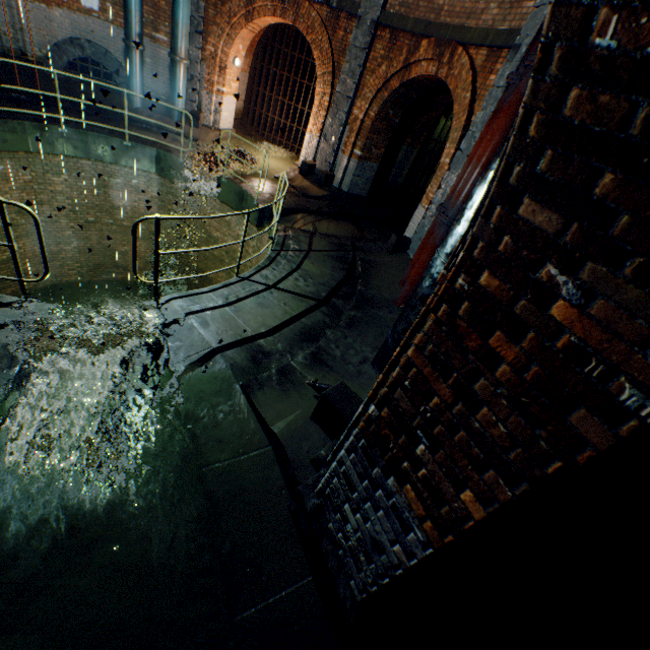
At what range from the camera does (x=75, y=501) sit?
2.78 meters

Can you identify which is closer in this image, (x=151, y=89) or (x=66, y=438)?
(x=66, y=438)

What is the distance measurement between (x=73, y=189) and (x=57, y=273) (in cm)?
298

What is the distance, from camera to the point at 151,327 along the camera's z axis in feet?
14.3

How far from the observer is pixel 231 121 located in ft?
41.0

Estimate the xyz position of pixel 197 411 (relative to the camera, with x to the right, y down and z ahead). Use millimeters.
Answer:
(-1425, 971, 3633)

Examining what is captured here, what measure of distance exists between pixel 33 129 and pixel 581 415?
11.9m

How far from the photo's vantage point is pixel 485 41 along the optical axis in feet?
21.9

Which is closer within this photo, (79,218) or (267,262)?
(267,262)

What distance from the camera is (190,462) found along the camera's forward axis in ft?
10.9

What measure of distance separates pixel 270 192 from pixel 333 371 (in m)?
7.18

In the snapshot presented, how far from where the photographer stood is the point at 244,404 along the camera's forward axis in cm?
383

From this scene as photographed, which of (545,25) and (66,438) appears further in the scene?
(66,438)

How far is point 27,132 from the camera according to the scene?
8039mm

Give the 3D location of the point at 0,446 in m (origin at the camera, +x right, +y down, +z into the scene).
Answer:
(-2.90, 1.09, 2.91)

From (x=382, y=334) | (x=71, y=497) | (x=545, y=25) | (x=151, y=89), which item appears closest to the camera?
(x=545, y=25)

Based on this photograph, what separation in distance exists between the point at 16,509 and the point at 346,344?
3939 millimetres

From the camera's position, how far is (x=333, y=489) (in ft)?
8.69

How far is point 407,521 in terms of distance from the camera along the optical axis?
1.93m

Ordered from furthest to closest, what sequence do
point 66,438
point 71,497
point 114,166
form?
point 114,166 > point 66,438 > point 71,497

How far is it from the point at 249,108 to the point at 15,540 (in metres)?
16.5

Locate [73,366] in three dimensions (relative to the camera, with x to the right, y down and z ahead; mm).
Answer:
(-2982, 488, 3855)

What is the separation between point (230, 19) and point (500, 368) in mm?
13604
